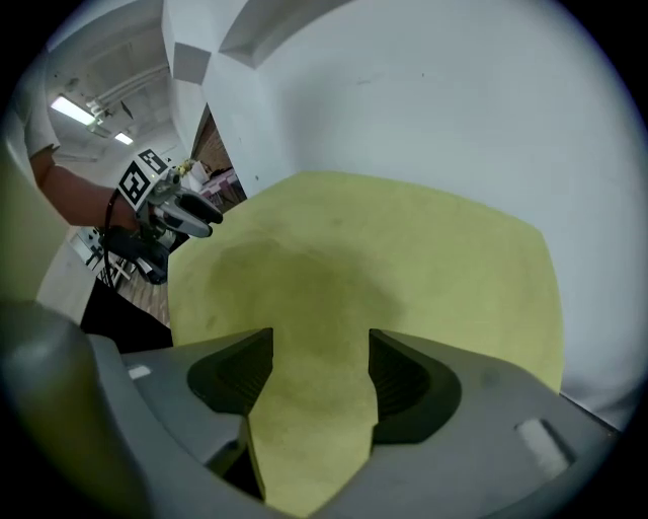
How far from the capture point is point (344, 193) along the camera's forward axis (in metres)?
0.36

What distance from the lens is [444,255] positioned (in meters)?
0.18

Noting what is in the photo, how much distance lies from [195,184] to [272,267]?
146.5 cm

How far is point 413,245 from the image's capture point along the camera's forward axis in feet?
0.68

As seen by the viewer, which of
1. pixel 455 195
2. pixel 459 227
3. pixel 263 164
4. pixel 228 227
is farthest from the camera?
pixel 263 164

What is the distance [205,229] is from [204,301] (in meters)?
0.12

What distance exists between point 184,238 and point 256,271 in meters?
1.56

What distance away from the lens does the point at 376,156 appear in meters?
0.45

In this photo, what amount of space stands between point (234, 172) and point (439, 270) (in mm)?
1684

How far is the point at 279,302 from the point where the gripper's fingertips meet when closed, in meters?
0.10

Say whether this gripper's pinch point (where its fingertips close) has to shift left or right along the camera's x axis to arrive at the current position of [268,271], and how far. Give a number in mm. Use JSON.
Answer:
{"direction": "left", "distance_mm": 78}

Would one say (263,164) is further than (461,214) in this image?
Yes

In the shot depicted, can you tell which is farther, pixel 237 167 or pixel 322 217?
pixel 237 167

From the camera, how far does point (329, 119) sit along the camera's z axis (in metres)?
0.46

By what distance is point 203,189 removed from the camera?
1127 mm

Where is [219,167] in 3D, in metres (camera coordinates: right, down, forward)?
(-1.699, -1.492, 2.033)

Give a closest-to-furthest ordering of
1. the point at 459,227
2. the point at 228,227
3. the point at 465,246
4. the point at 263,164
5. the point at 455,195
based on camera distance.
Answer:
1. the point at 465,246
2. the point at 459,227
3. the point at 455,195
4. the point at 228,227
5. the point at 263,164

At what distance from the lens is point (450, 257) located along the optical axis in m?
0.18

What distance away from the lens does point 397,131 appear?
0.34m

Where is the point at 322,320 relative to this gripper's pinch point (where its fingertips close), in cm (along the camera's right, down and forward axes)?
(0.7, 1.8, 5.9)

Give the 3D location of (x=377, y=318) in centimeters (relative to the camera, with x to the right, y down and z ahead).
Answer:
(5.9, 6.5, 15.3)

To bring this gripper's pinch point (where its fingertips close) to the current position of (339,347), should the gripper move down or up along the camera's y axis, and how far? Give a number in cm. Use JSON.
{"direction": "down", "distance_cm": 3.7}

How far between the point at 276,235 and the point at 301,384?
0.25 metres

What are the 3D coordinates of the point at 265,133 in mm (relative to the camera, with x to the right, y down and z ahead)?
(-303, -671, 662)

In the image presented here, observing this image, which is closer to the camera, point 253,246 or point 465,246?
point 465,246

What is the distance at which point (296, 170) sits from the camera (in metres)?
0.80

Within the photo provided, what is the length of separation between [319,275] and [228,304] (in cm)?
14.6
